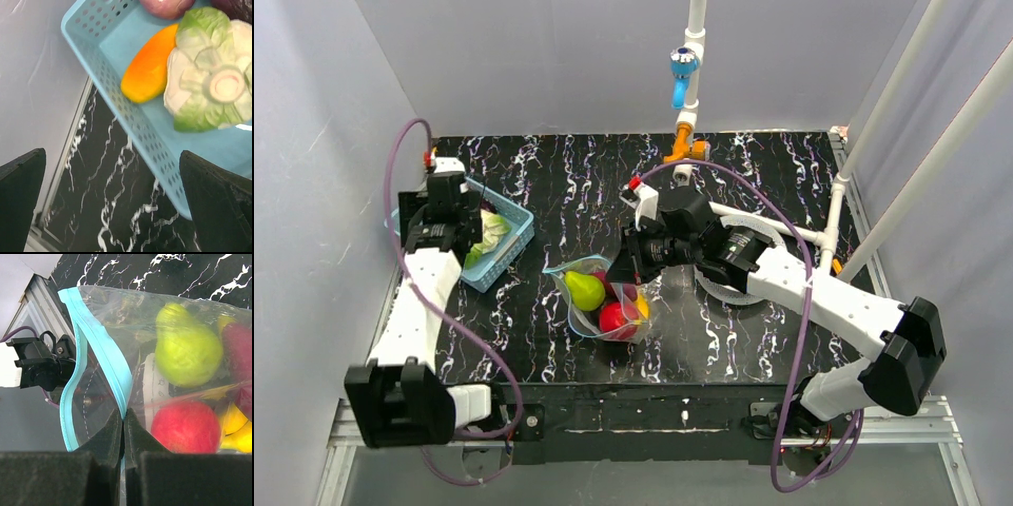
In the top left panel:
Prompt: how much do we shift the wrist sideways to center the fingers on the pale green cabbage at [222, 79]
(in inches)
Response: The lateral shift required before the jaws line up with the pale green cabbage at [222, 79] is 4.1 inches to the right.

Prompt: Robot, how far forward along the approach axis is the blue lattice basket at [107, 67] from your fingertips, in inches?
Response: Measured along the approach axis, the fingertips are short of the blue lattice basket at [107, 67] by 7.9 inches.

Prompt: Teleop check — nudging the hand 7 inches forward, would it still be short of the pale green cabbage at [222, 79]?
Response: no

